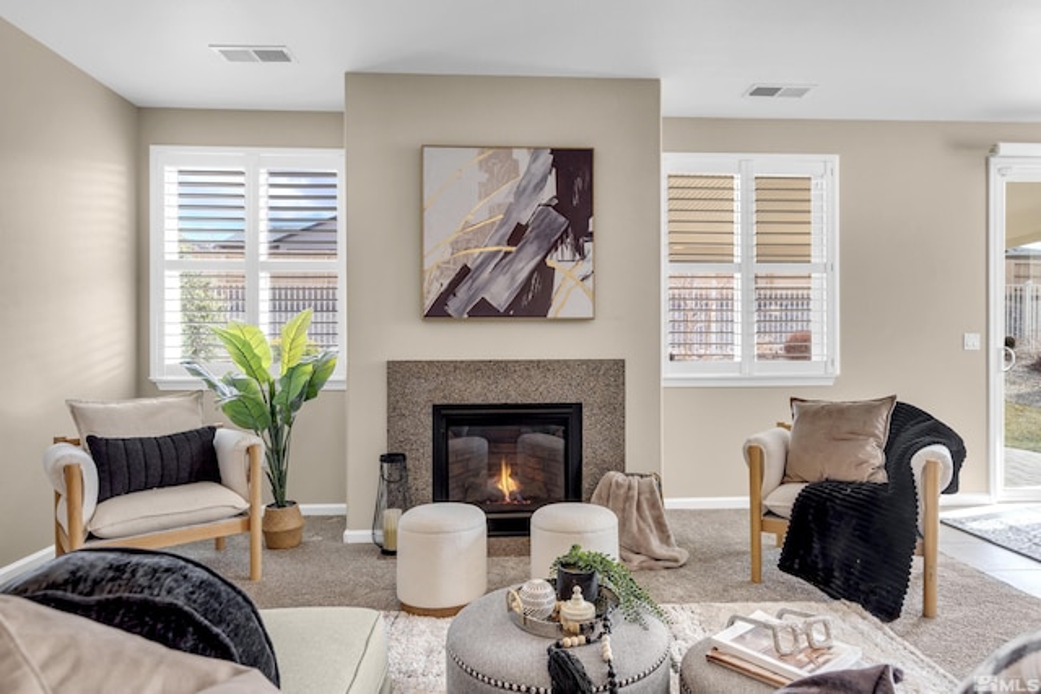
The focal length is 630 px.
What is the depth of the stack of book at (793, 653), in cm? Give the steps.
Edges: (705, 656), (860, 650)
Real size ≈ 38.9 cm
Apparent size = √((860 − 705)² + (656 − 650)²) = 155 px
Distance = focal length × real size ÷ apparent size = 630 × 38.9 ÷ 155 = 158.1 cm
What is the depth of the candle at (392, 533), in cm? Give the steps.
Edges: (393, 508), (391, 552)
Real size ≈ 25.5 cm
Apparent size = √((393 − 391)² + (552 − 508)²) = 44 px
Distance = focal length × real size ÷ apparent size = 630 × 25.5 ÷ 44 = 365.1 cm
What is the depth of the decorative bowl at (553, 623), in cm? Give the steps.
Edges: (506, 610), (615, 610)
Real size ≈ 32.2 cm
Apparent size = 615 − 506 = 109 px
Distance = focal length × real size ÷ apparent size = 630 × 32.2 ÷ 109 = 186.1 cm
